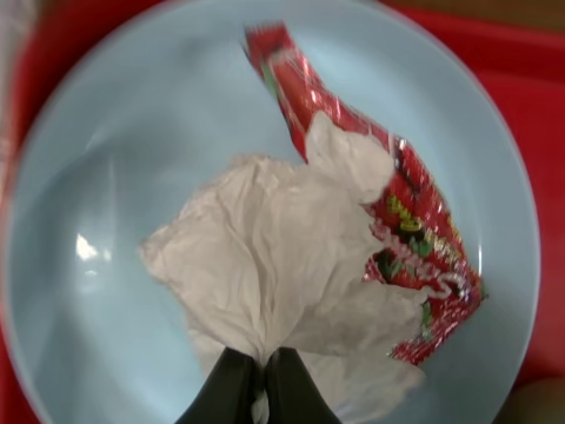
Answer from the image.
Is the surface at (232, 218) more than 200 mm from where the picture was taken? True or false?
False

Which one is deeper in the image, the surface at (87, 140) or the surface at (516, 200)?
surface at (516, 200)

Range to the surface at (489, 117), in millimeters? A rough figure will do.
145

How much depth separates the surface at (187, 60) from the surface at (542, 178), in millimeters? A rough figure will do.
49

Depth to the surface at (427, 239), please. Measure in millimeters. A rough figure will do.
146

How far is it from the surface at (427, 239) over to the surface at (232, 218), in millimeters? A rough figure will do.
74

